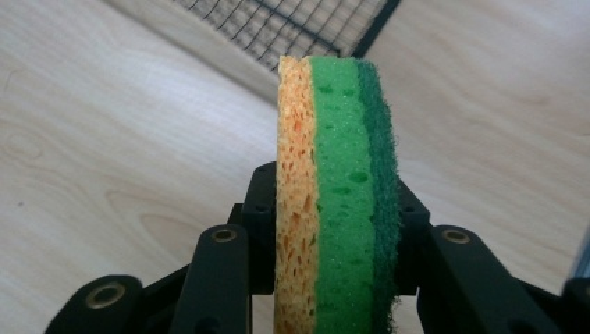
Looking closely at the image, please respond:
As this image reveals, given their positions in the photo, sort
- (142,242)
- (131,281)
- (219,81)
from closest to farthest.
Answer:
(131,281)
(142,242)
(219,81)

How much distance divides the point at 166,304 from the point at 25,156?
0.207m

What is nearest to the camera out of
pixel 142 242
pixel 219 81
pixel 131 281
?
pixel 131 281

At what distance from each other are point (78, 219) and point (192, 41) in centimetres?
14.5

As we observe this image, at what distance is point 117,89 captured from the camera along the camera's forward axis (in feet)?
0.693

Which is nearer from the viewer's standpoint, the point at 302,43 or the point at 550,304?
the point at 550,304

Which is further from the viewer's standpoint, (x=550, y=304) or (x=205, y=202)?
(x=205, y=202)

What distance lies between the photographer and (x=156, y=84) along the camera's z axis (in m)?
0.213

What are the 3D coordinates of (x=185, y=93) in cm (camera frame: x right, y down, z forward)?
(-7.6, -5.2, 21.3)

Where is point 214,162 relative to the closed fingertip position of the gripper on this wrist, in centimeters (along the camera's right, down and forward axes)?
(-6.3, -1.2, 9.4)

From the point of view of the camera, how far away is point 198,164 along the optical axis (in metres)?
0.205

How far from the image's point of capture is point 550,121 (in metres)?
0.221

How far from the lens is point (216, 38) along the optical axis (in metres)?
0.221

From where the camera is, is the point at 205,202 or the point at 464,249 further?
the point at 205,202

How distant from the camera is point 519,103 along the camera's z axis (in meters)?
0.222

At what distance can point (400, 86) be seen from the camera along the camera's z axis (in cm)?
22.0

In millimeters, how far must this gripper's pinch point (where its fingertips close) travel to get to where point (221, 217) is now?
107

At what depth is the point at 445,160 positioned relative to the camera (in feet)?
0.697

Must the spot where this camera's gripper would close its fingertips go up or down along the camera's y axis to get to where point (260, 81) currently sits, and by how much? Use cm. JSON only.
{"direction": "up", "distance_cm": 7.0}

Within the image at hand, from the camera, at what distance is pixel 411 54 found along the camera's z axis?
22.5cm

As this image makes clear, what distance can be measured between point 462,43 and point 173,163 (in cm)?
23.1

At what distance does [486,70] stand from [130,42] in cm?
26.4

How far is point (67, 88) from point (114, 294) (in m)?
0.212

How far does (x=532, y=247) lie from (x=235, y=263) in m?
0.229

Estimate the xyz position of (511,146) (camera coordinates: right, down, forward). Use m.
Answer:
(0.157, -0.015, 0.216)

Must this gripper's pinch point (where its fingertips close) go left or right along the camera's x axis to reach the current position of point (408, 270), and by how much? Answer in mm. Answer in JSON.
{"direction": "right", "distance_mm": 21}

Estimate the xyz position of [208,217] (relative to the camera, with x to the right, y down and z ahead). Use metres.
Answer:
(-0.057, 0.033, 0.200)
